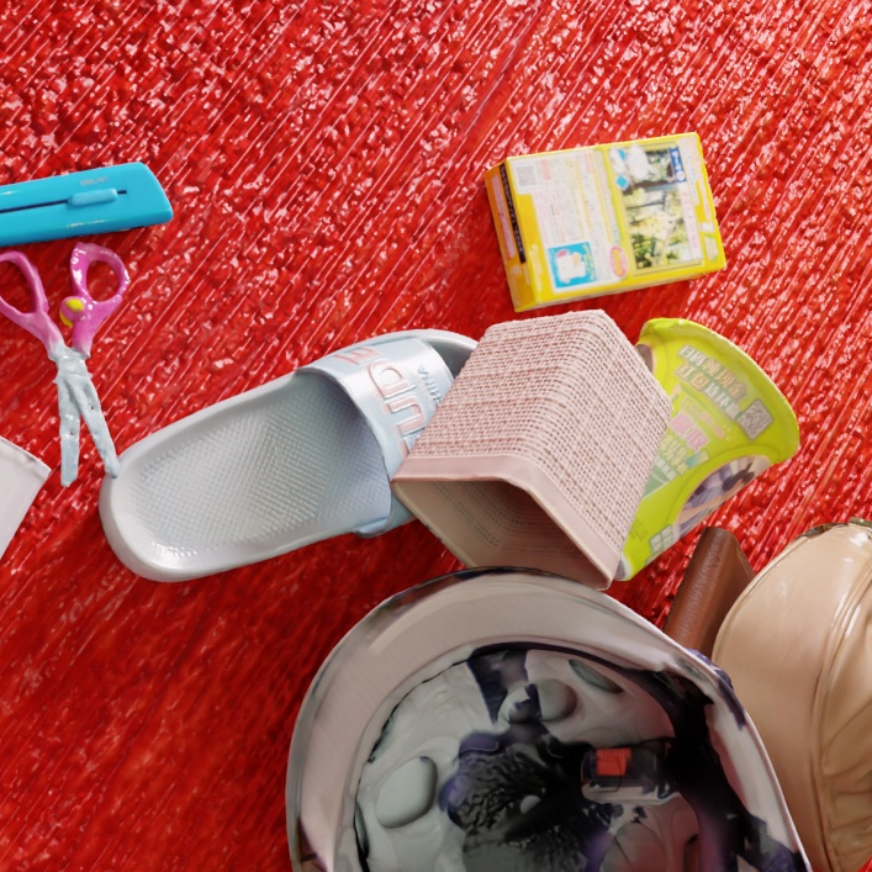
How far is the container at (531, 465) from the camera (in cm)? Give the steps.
Opposite edges: (578, 311), (491, 566)
Real span: about 13.3 cm
Span in the image = sqrt((578 - 491)^2 + (566 - 311)^2) = 269 px
Focal length: about 1130 px
Depth = focal length * real span / span in the image = 1130 * 13.3 / 269 = 55.9 cm
